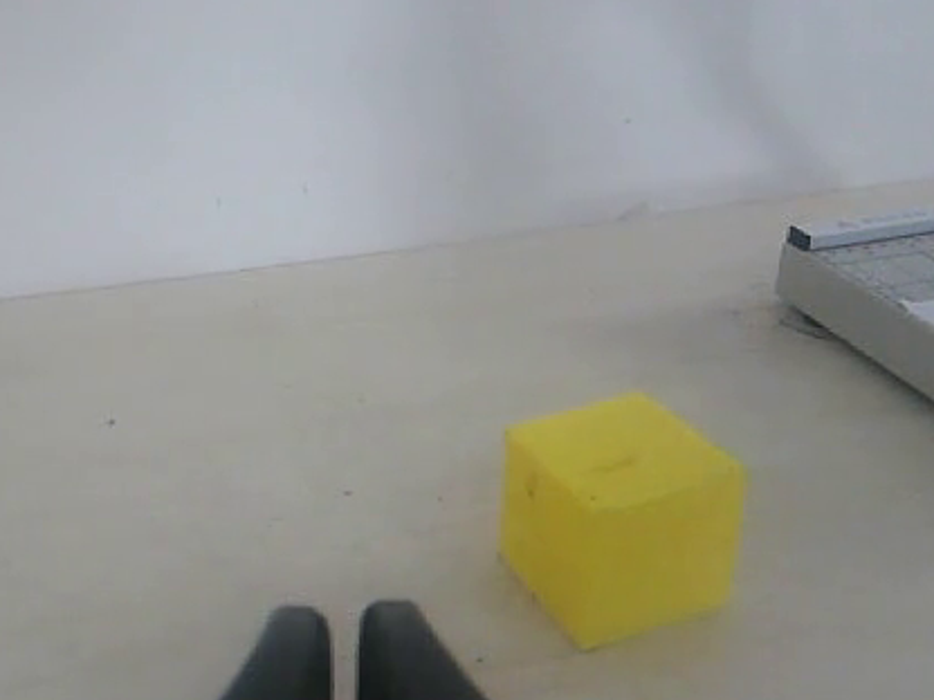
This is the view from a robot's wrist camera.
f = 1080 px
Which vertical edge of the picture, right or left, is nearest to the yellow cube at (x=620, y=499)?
right
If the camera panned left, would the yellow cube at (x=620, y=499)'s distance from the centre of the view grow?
yes
